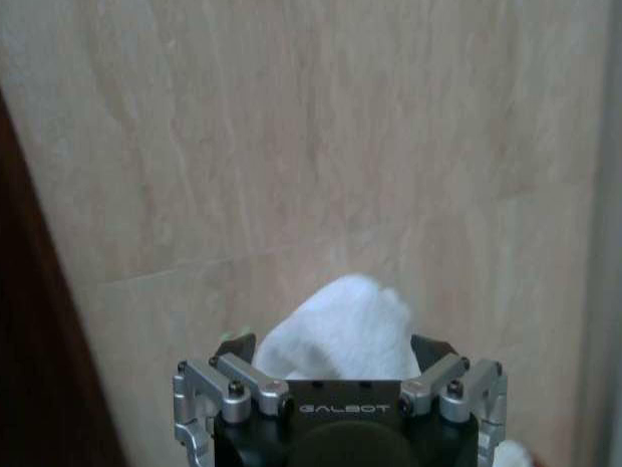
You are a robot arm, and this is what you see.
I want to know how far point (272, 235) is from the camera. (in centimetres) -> Point (272, 235) sits about 30.0 cm away.
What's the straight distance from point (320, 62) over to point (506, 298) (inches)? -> Just about 9.6 in.
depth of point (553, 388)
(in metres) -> Estimated at 0.329 m.
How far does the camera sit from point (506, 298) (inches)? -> I'd estimate 12.2 in.
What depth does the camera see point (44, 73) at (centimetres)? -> It's roughly 27.0 cm from the lens.
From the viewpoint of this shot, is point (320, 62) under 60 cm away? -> yep
